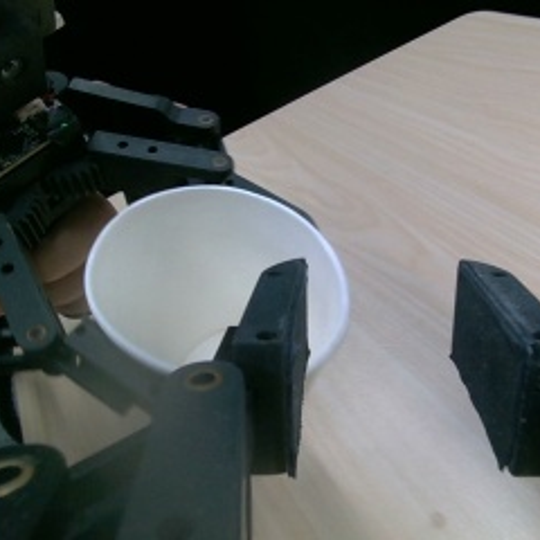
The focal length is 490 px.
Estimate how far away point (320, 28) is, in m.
0.74
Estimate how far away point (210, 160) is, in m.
0.18
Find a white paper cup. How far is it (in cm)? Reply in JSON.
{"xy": [185, 248], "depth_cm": 16.1}
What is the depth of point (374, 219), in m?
0.35
